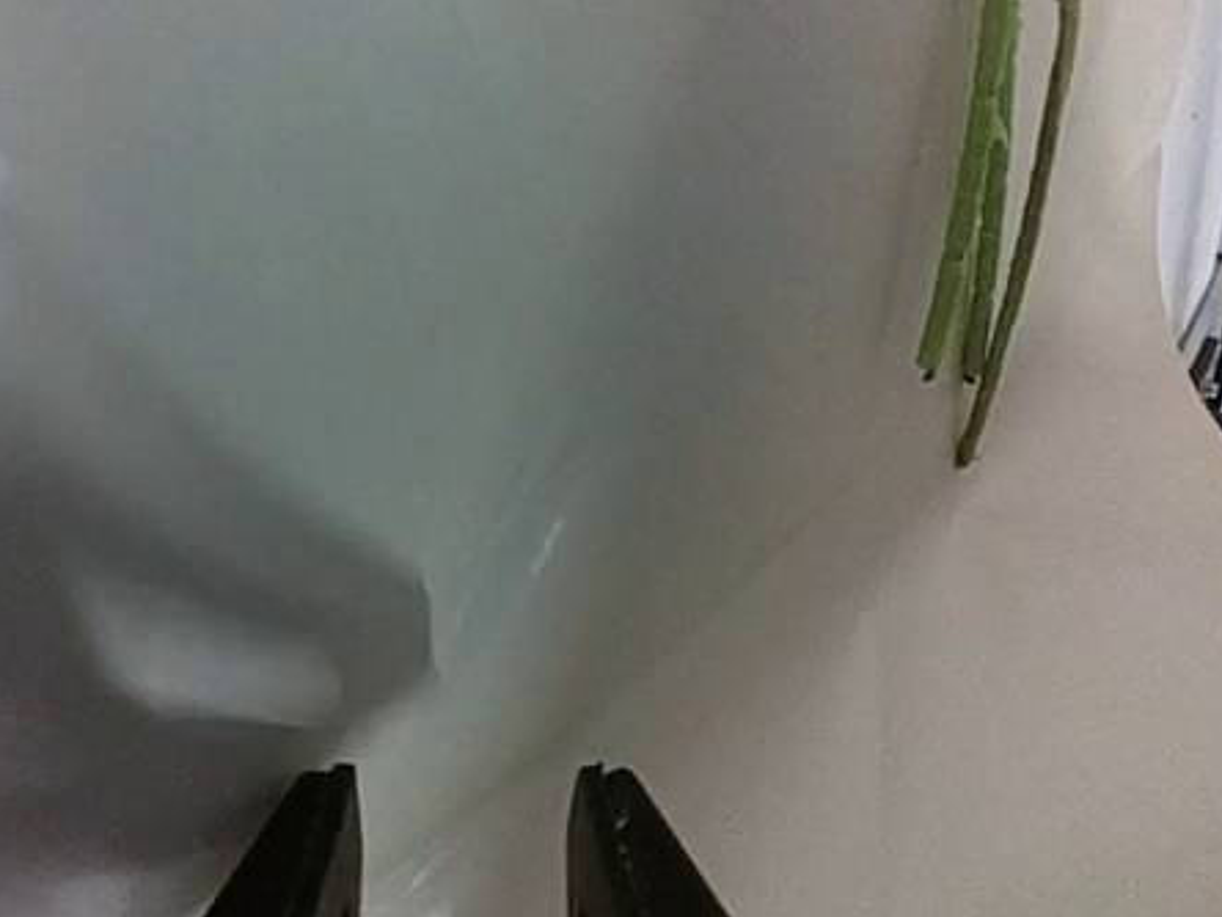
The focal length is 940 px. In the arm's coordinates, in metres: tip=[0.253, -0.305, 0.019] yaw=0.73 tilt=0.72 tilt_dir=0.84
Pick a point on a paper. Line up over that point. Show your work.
Paper: at (447, 183)
Where the gripper would land: (400, 735)
Gap right in the image ≈ 0.007 m
Gap up in the image ≈ 0.065 m
Image right, in the arm's axes = (cos(yaw), sin(yaw)) = (cos(0.73), sin(0.73)) = (0.745, 0.667)
Image up, in the arm's axes = (-sin(yaw), cos(yaw)) = (-0.667, 0.745)
Move = gap right × image right + gap up × image up = 0.007 × (0.745, 0.667) + 0.065 × (-0.667, 0.745) = (-0.038, 0.053) m
Target = tip + move = (0.253, -0.305) + (-0.038, 0.053) = (0.215, -0.252) m
Length of the move = √((-0.038)² + 0.053²) = 0.065 m
Lined up already (within 0.02 m)? 0.065 ≥ 0.02, so no
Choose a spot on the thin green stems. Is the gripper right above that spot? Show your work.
Thin green stems: at (1005, 97)
Where the gripper would land: (400, 735)
Gap right in the image ≈ 0.144 m
Gap up in the image ≈ 0.065 m
Image right, in the arm's axes = (cos(yaw), sin(yaw)) = (cos(0.73), sin(0.73)) = (0.745, 0.667)
Image up, in the arm's axes = (-sin(yaw), cos(yaw)) = (-0.667, 0.745)
Move = gap right × image right + gap up × image up = 0.144 × (0.745, 0.667) + 0.065 × (-0.667, 0.745) = (0.064, 0.144) m
Target = tip + move = (0.253, -0.305) + (0.064, 0.144) = (0.317, -0.161) m
Length of the move = √(0.064² + 0.144²) = 0.158 m
Lined up (within 0.02 m)? 0.158 ≥ 0.02, so no
